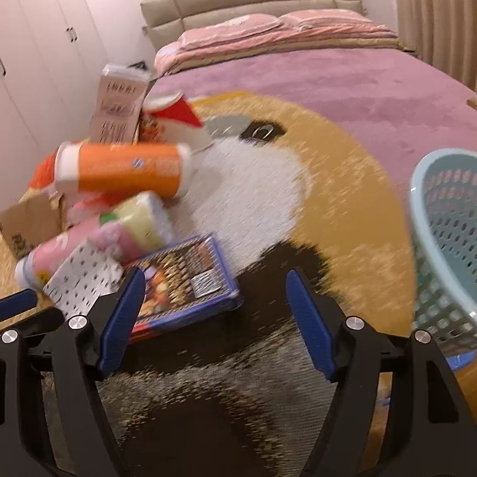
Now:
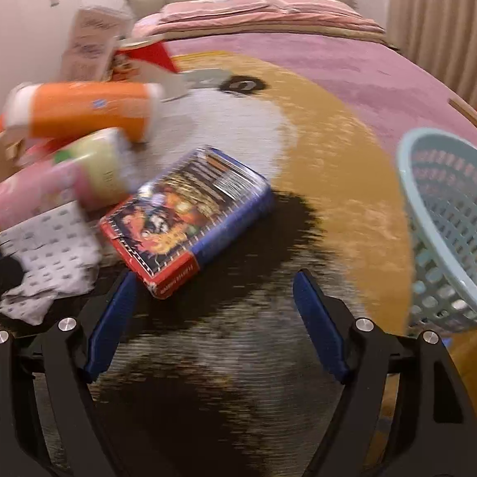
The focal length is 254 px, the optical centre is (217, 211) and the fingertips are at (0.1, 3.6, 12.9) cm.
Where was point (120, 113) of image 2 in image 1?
[156, 171]
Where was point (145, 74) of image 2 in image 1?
[172, 132]
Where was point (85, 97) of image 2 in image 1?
[124, 157]
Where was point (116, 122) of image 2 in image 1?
[153, 180]
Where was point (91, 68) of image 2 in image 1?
[121, 128]
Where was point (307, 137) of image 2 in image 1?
[322, 186]
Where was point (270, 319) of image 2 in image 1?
[286, 353]
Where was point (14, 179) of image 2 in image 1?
[65, 236]
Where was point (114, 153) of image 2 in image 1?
[151, 215]
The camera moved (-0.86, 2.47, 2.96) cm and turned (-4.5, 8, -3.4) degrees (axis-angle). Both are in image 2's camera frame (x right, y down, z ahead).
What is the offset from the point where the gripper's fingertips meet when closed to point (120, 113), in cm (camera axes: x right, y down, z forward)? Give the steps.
In image 1: (156, 171)
Lens distortion: too large to triangulate
Estimated depth ≈ 15.9 cm
Right of the camera ≈ -6.8 cm
Down from the camera ≈ -6.9 cm
From the fingertips = (right, down, depth) - fingertips = (-6.8, -6.9, 15.9) - (0.1, 3.6, 12.9) = (-6.9, -10.5, 3.0) cm
If I closed now, would that point be between the fingertips? no
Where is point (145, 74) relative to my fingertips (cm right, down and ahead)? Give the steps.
In image 1: (172, 132)
Lens distortion: too large to triangulate
Estimated depth ≈ 22.2 cm
Right of the camera ≈ -7.3 cm
Down from the camera ≈ -13.9 cm
From the fingertips = (right, down, depth) - fingertips = (-7.3, -13.9, 22.2) - (0.1, 3.6, 12.9) = (-7.4, -17.5, 9.3) cm
If I closed now, would that point be between the fingertips? no
